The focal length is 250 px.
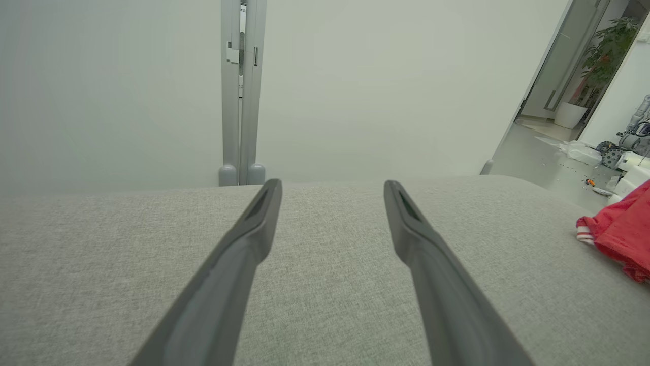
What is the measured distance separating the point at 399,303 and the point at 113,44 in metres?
0.557

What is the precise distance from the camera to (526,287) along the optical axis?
0.212 meters

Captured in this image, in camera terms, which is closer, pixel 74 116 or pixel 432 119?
pixel 74 116

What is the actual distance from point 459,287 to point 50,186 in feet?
2.265

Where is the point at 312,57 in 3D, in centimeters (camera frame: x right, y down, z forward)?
(-2.8, -25.5, 53.7)

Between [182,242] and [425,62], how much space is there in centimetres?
69.2

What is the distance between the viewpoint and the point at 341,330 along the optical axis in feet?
0.501

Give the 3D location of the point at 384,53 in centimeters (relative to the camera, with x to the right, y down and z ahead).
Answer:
(14.4, -29.4, 59.6)

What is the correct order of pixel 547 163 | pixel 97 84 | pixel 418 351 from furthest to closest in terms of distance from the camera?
1. pixel 547 163
2. pixel 97 84
3. pixel 418 351

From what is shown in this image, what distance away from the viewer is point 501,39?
0.726 m

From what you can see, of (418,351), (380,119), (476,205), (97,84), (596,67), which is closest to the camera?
(418,351)

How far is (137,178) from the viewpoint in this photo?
51.6cm

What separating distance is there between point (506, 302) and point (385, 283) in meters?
0.101

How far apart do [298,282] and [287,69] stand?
1.536ft

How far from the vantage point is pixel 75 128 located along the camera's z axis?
43.0cm

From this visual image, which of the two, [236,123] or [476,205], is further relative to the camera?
[236,123]

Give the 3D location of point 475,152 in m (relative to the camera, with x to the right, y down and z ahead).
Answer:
(0.576, -0.087, 0.948)

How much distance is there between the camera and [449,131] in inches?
32.51

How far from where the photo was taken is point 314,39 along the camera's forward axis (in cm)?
52.0

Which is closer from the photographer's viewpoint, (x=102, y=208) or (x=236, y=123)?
(x=102, y=208)

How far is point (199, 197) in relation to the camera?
26.1 centimetres

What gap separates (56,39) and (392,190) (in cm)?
56.9

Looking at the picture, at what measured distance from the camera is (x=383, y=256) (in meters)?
0.216
